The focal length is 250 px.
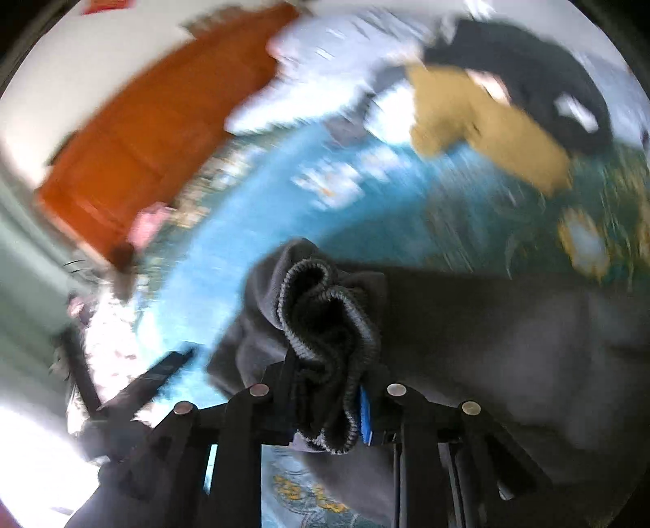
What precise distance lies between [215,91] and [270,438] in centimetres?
126.0

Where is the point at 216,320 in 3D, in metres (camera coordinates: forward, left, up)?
(0.356, 0.168, -0.063)

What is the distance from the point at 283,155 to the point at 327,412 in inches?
24.31

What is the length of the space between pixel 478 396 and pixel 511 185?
0.825 feet

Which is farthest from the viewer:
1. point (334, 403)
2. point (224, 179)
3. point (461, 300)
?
point (224, 179)

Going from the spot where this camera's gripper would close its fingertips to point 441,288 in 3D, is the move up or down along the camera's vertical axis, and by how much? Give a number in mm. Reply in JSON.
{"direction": "up", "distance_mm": 30}

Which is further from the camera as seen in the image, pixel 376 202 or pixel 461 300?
pixel 376 202

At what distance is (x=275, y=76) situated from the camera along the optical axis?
0.950m

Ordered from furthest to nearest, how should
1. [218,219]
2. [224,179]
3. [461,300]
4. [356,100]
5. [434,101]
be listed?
[224,179] → [218,219] → [356,100] → [434,101] → [461,300]

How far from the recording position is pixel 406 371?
6.39 inches

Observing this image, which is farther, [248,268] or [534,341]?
[248,268]

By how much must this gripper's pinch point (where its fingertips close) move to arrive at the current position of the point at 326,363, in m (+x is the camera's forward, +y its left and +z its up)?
(-0.025, 0.001, 0.001)

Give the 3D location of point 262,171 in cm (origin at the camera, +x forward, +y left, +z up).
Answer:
(58.2, 16.1, 27.9)

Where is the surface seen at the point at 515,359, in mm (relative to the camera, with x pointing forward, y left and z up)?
(127, -130, -54)

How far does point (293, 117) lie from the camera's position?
2.151ft

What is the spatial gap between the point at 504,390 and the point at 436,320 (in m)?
0.075

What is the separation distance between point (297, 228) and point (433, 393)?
0.303m

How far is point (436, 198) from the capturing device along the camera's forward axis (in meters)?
0.275

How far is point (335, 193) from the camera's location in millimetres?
381

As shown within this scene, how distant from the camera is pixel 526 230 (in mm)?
194

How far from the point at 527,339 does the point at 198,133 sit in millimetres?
1204

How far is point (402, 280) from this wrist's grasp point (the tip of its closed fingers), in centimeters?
10.7

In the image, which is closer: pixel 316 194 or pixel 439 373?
pixel 439 373

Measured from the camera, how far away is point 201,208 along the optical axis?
2.211 feet

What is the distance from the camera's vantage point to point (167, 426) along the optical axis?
6.0 centimetres

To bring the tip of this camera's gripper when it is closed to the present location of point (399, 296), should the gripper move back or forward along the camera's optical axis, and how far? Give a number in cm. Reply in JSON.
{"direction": "forward", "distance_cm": 7.0}

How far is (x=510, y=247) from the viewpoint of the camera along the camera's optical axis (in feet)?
0.650
